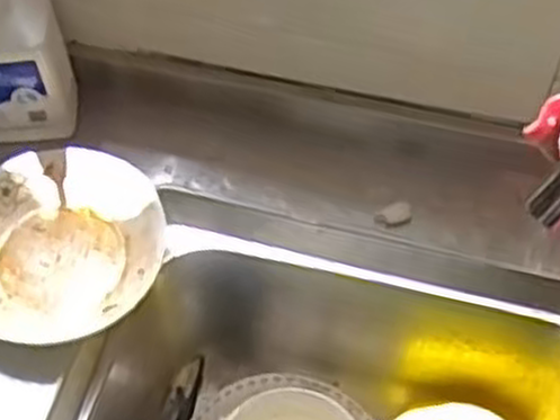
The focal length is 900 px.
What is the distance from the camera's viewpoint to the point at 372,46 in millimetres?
1037

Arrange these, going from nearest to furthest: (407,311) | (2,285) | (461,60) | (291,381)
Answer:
(2,285)
(291,381)
(407,311)
(461,60)

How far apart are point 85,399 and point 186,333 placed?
194mm

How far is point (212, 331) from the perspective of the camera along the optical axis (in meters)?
0.884

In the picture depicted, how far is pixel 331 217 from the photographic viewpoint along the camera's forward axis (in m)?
0.736

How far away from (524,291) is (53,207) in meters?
0.379

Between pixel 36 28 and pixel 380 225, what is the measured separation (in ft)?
1.014

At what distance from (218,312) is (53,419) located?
26.6 centimetres

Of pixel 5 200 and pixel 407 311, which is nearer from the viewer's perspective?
pixel 5 200

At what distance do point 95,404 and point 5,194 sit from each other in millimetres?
189

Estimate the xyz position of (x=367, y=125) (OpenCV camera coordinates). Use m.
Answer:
(0.078, -0.076, 0.823)

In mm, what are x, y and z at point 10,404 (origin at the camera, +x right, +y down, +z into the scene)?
(-197, 142, 641)

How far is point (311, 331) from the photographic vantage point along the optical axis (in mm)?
891

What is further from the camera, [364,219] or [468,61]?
[468,61]

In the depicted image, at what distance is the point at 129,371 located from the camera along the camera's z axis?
73.4cm

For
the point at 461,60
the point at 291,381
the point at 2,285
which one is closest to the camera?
the point at 2,285

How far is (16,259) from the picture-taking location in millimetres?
699

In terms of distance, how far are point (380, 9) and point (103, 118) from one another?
370mm

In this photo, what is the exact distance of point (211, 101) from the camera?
845 mm

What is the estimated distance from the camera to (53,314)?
2.210ft

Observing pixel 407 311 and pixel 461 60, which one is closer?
pixel 407 311

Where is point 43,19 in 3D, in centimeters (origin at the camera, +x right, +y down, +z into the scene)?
(-17.8, -14.4, 67.6)

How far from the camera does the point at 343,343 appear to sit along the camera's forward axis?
2.919ft
